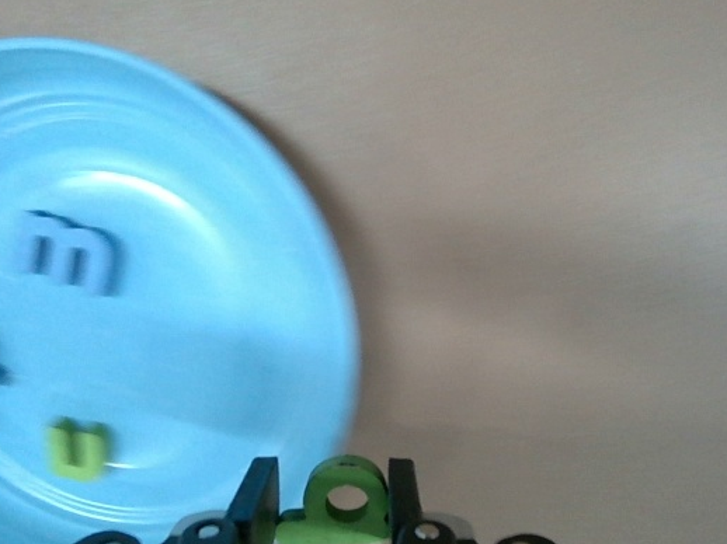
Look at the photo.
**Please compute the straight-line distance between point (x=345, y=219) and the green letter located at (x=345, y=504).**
3.7 in

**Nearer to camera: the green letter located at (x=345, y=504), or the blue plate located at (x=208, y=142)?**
The green letter

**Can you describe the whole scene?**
A round blue plate sits on a beige surface, partly cut off by the left edge of the photo. On it are a bluish letter m and a green letter that looks like a u. At the bottom, black gripper parts are on either side of a green piece with a round hole.

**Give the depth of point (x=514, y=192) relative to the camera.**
7.4 in

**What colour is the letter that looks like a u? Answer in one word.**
Green

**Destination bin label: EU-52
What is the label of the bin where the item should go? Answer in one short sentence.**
The item should go in the bin labelled EU-52.

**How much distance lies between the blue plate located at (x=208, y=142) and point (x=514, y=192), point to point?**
4.1 in

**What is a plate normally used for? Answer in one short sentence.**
A plate is normally used for holding or serving food.

